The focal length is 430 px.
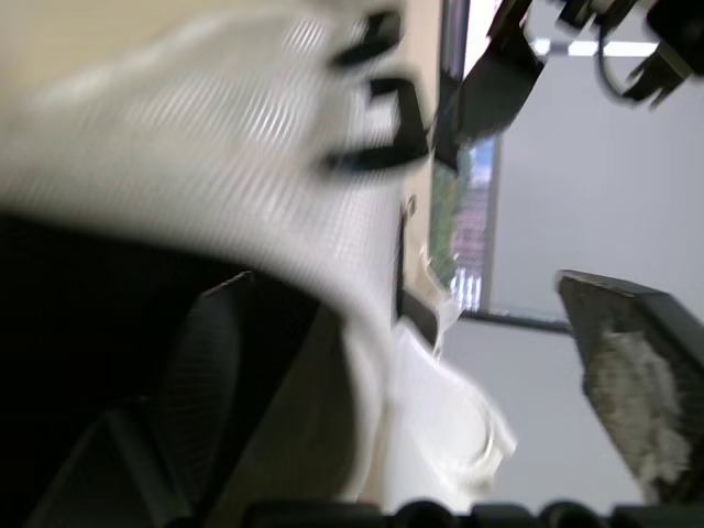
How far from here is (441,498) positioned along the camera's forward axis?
12.4 cm

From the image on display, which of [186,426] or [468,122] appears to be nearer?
[186,426]

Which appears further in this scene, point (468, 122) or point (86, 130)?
point (468, 122)

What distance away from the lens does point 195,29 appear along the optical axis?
127 millimetres

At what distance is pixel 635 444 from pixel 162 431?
0.253 feet

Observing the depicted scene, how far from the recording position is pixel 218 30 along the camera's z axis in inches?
5.25

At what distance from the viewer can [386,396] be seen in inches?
4.78

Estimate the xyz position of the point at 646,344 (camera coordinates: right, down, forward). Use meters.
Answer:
(0.049, 0.013, 0.071)

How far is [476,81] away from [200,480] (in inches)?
6.44

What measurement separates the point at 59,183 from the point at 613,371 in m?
0.112

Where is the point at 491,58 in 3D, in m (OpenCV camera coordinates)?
(0.057, -0.086, 0.177)

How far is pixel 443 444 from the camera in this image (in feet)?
0.454

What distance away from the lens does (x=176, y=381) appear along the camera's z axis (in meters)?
0.071

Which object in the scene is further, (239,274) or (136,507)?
(239,274)

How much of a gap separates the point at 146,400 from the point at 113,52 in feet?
0.294

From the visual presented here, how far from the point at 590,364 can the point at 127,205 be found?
98 millimetres

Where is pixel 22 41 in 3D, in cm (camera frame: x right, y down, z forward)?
(-6.8, -4.7, 8.9)

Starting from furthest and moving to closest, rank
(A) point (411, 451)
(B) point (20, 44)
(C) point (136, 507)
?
(A) point (411, 451) > (B) point (20, 44) > (C) point (136, 507)

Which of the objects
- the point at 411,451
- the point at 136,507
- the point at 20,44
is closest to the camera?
the point at 136,507

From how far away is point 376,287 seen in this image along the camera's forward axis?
10.3 cm

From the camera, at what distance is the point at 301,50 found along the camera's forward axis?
148mm

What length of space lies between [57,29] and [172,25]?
3.4 centimetres

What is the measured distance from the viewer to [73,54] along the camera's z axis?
3.88 inches
